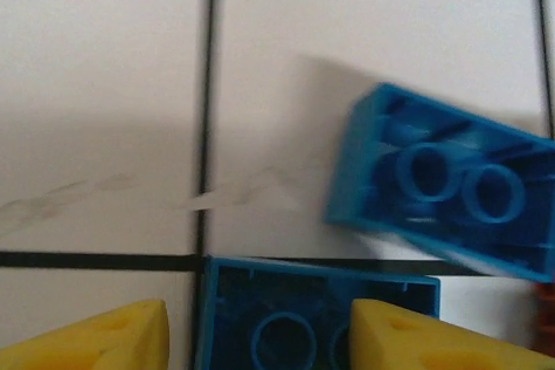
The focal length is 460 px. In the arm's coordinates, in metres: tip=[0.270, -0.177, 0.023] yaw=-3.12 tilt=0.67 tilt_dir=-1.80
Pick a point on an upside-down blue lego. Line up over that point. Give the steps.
Upside-down blue lego: at (275, 340)
Going straight down, the gripper lands at: (249, 317)
Gap right in the image ≈ 0.006 m
Gap up in the image ≈ -0.005 m
Image right, in the arm's axes = (cos(yaw), sin(yaw)) = (cos(-3.12), sin(-3.12)) = (-1.000, -0.022)
Image up, in the arm's axes = (-sin(yaw), cos(yaw)) = (0.022, -1.000)
Move = gap right · image right + gap up · image up = 0.006 · (-1.000, -0.022) + (-0.005) · (0.022, -1.000) = (-0.006, 0.005) m
Target = tip + move = (0.270, -0.177) + (-0.006, 0.005) = (0.264, -0.172) m
Length of the move = √((-0.006)² + 0.005²) = 0.008 m
Lined up before the move (within 0.02 m)? 0.008 < 0.02, so yes
